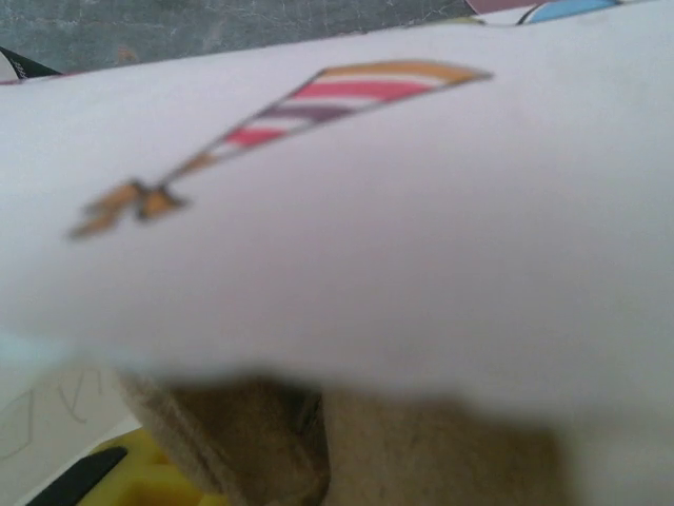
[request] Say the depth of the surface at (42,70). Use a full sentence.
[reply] In camera coordinates, the surface at (42,70) has a depth of 25.5 centimetres.
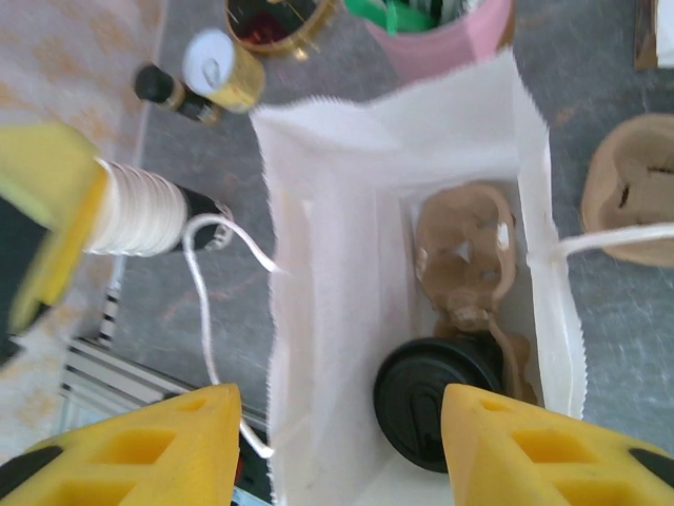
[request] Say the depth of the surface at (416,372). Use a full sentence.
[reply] In camera coordinates, the surface at (416,372) has a depth of 27.0 centimetres.
